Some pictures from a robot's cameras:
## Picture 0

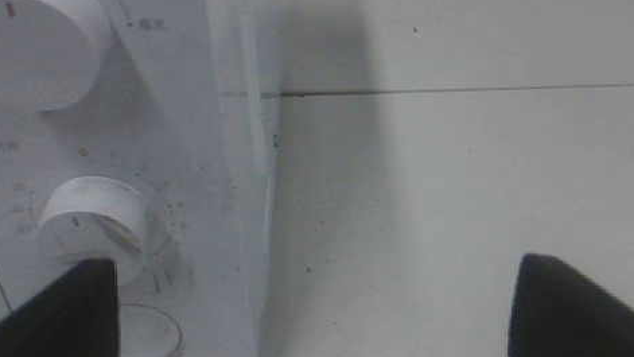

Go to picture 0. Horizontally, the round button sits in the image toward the left.
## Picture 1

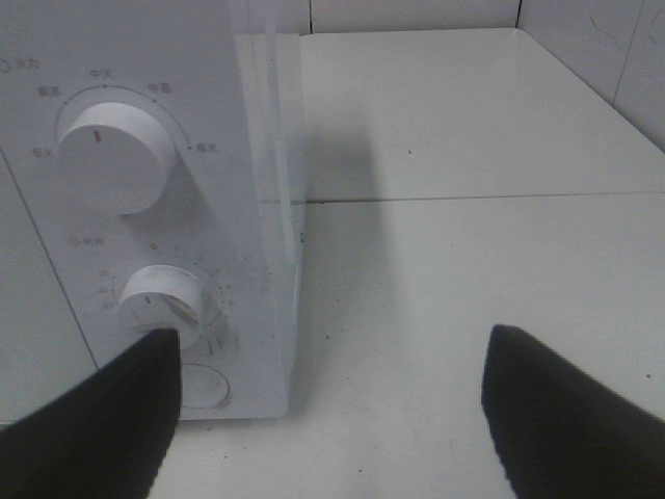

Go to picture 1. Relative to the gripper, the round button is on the left.
